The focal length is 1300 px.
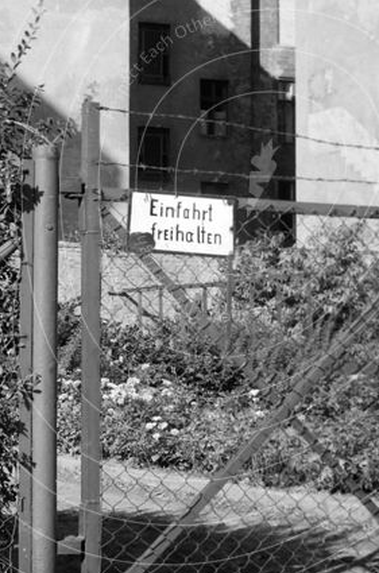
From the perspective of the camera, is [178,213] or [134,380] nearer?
[178,213]

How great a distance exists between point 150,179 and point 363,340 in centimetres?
2047

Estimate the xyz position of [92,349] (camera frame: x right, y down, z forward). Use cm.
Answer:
(-34, 22, 456)

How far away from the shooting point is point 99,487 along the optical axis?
4.57 metres

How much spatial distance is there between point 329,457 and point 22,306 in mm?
2486

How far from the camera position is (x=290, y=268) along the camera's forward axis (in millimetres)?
7107

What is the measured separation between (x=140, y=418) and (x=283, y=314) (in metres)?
1.93

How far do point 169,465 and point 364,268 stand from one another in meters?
2.41

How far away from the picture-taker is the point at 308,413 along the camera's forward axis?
7.73 metres

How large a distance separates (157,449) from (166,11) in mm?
23508

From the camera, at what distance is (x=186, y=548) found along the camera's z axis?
6.29 metres

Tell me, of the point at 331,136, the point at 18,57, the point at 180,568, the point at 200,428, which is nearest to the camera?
the point at 18,57

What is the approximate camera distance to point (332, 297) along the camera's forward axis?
23.3ft

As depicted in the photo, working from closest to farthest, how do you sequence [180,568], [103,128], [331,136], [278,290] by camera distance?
[180,568]
[278,290]
[331,136]
[103,128]

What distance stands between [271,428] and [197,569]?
137 cm

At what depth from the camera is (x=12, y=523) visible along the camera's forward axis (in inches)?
181

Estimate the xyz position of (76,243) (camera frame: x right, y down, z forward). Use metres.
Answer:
(-0.58, -0.22, 6.69)

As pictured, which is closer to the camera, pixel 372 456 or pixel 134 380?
pixel 372 456

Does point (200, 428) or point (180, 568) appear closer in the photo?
point (180, 568)

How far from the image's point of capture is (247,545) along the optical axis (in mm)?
6365

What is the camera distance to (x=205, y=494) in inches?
191

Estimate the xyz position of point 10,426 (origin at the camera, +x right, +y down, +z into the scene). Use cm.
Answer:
(-60, 47, 447)

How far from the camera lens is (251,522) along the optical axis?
697cm
